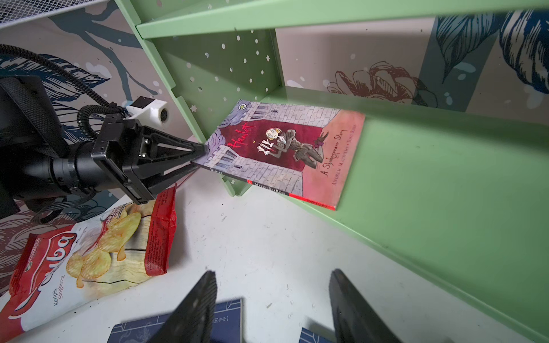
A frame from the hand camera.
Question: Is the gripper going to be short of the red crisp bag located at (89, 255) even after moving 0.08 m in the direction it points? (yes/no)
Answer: Yes.

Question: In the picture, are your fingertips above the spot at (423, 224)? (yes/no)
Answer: No.

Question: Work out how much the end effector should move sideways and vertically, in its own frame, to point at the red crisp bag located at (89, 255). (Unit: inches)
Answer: Left: 11.3 in / down: 6.2 in.

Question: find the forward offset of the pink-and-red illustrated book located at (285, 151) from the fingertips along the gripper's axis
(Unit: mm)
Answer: 155 mm.

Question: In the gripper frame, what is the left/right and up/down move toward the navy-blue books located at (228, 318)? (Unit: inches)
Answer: Left: 2.2 in / down: 7.0 in.

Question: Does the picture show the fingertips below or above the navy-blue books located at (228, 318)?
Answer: Above.

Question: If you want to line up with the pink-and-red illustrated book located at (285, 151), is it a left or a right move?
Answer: Right.

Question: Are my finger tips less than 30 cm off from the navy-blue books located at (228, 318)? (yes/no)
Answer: Yes.

